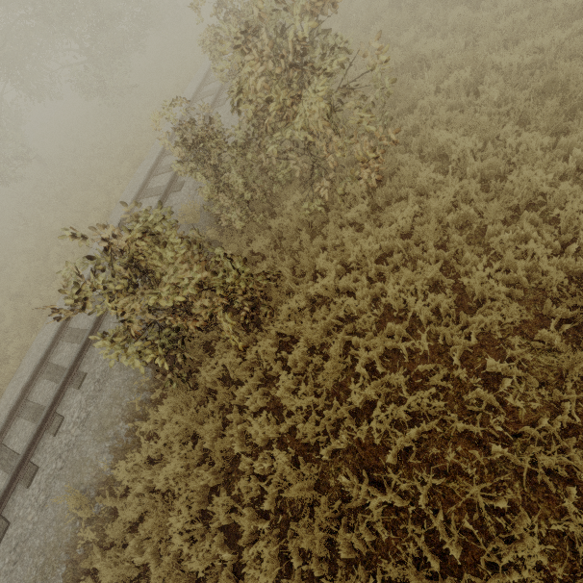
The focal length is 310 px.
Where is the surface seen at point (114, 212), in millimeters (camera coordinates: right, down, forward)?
(-6592, -2965, 11708)

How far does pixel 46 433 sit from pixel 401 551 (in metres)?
7.85

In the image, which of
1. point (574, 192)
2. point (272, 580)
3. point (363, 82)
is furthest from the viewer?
point (363, 82)

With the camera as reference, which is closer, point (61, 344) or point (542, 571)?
point (542, 571)

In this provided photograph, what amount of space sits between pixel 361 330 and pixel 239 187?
4.17m

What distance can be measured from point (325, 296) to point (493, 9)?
866 centimetres

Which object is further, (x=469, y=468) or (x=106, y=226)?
(x=106, y=226)

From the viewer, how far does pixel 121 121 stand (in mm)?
16920

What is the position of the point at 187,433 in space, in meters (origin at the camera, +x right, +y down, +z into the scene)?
(-2.02, 2.76, 5.98)

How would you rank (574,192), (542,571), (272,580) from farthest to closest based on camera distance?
(574,192), (272,580), (542,571)

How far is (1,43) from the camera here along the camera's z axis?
49.3 ft

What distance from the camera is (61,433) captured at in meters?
7.00

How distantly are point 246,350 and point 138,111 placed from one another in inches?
647

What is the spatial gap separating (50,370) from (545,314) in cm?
1096

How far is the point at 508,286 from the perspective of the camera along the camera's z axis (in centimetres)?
492

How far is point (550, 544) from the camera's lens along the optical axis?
11.3 feet

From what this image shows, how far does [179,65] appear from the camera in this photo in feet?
54.0

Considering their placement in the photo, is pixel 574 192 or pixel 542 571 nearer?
pixel 542 571

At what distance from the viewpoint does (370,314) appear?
558 centimetres

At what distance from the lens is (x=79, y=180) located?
15.2 m

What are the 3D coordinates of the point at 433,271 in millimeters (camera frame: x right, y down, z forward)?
(2475, -340, 5307)

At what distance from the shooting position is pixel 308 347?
19.2ft
